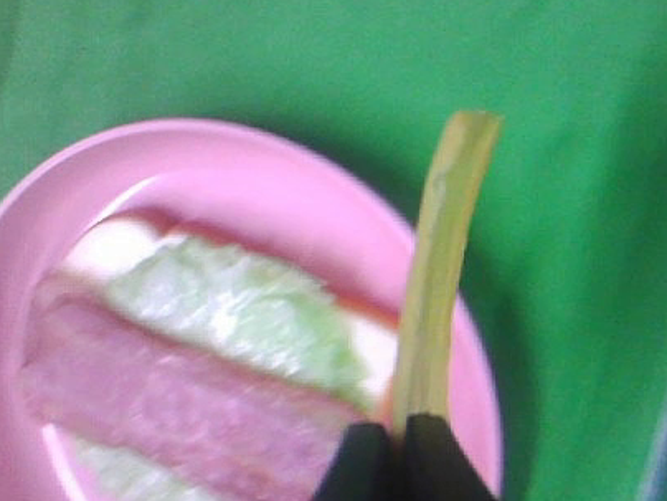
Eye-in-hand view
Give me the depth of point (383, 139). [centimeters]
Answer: 29.4
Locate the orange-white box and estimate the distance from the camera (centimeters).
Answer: not in the image
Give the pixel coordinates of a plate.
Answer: (0, 263)
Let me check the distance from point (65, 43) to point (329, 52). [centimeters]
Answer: 10.8
